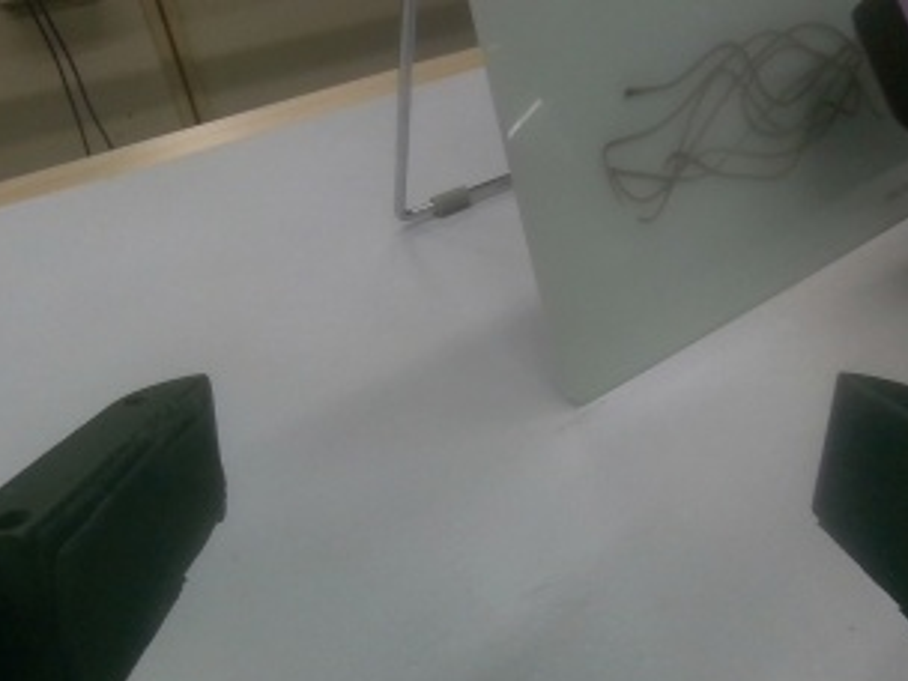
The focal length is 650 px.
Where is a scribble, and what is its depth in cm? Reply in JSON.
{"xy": [763, 97], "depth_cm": 22.6}
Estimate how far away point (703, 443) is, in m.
0.201
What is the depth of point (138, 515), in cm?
6.9
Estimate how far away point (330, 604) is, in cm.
17.0
